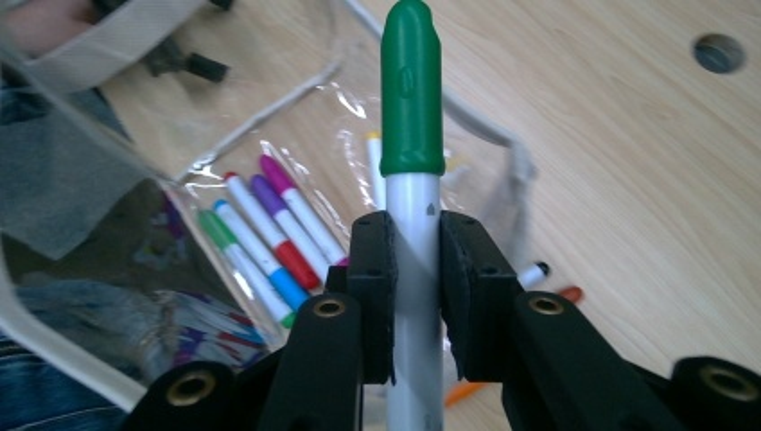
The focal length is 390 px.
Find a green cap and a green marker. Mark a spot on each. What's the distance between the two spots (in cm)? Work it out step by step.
Green cap: at (410, 47), depth ~ 10.6 cm
Green marker: at (261, 291), depth ~ 32.6 cm
Difference in the image plane ~ 15.4 cm
Depth difference = 32.6 - 10.6 = 22.0 cm
Distance = sqrt(difference in the image plane**2 + depth difference**2) = sqrt(15.4**2 + 22.0**2) = 26.9 cm
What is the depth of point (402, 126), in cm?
10.6
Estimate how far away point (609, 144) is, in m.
0.364
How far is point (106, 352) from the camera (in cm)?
33.5
